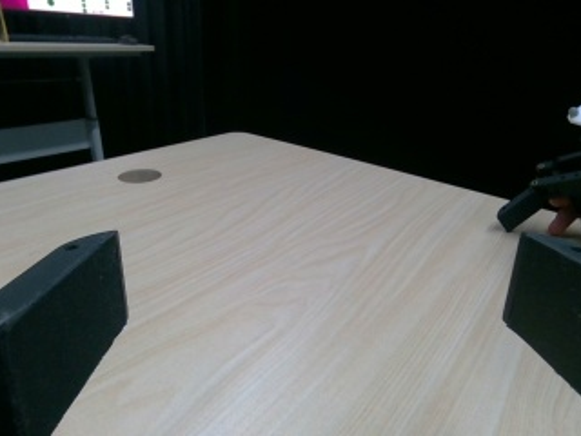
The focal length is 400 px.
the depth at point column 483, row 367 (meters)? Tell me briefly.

0.22 meters or so.

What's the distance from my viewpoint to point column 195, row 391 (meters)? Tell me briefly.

It's about 0.20 meters away.

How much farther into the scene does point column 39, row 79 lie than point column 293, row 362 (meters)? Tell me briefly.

Estimated 1.65 meters.

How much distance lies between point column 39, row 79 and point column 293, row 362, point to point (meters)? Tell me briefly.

Straight line: 2.18 meters.

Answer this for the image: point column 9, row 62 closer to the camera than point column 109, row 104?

yes

